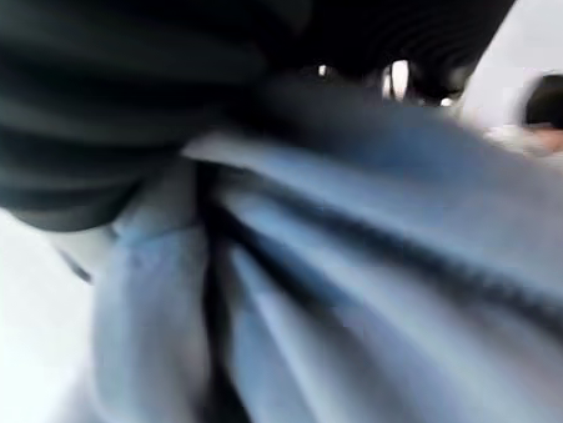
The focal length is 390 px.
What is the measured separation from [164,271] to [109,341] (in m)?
0.015

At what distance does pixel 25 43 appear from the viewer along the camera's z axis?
4.8cm

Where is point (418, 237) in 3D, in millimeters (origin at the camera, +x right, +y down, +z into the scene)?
(23, 4, 63)

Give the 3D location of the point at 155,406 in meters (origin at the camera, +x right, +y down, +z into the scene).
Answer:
(-0.022, 0.034, 0.068)

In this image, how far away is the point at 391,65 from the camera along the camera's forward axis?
0.245 ft

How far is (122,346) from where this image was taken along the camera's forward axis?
0.070 m

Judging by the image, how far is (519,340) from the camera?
59 millimetres

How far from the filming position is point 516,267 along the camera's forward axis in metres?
0.059

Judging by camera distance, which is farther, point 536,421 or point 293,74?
point 293,74

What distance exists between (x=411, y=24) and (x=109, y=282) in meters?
0.071

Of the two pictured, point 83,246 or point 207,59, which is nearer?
point 207,59

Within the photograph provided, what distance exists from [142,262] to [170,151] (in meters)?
0.022

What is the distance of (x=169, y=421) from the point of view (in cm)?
6.8

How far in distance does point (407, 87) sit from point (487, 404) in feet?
0.192

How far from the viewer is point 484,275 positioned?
0.201 feet

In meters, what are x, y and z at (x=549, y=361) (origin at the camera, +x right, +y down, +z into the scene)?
(0.041, 0.023, 0.057)

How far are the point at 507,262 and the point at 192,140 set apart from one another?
54mm

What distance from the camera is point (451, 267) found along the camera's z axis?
64 mm

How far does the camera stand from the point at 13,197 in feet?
0.218

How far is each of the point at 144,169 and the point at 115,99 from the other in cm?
1.3

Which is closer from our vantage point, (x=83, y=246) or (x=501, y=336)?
(x=501, y=336)
